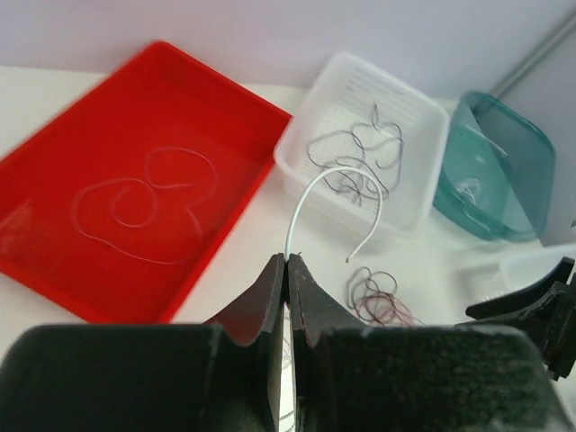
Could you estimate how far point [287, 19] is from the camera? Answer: 61.8cm.
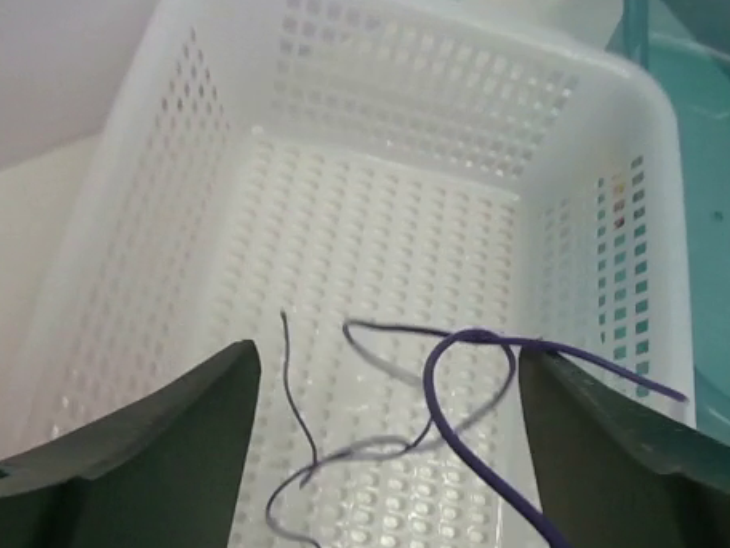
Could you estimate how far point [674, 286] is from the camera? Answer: 29.0cm.
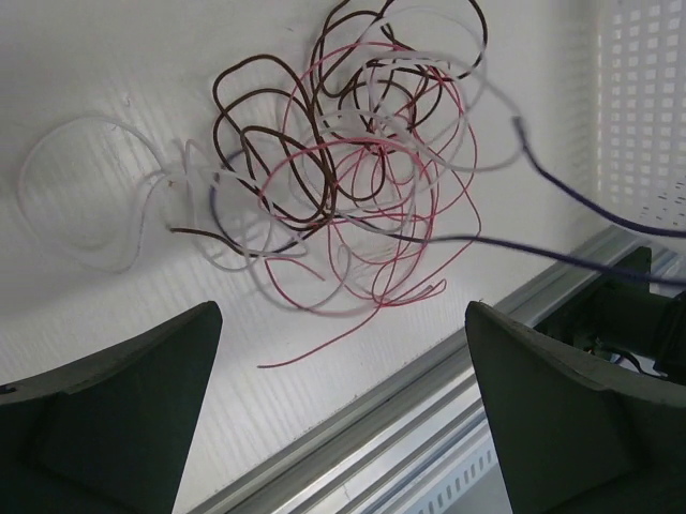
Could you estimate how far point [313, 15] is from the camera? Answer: 20.9cm.
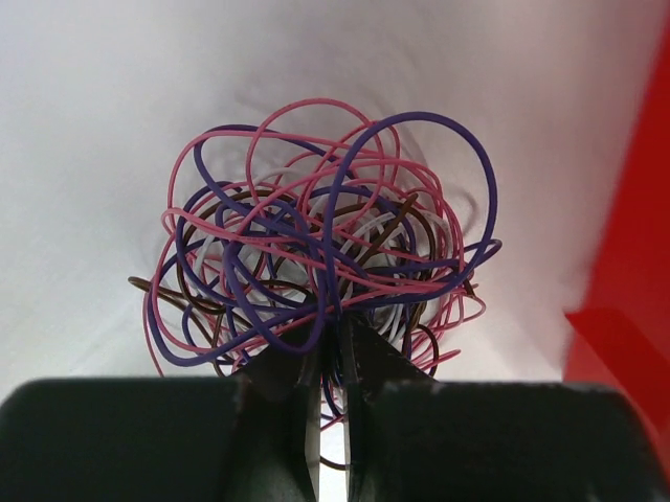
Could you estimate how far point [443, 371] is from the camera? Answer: 17.2cm.
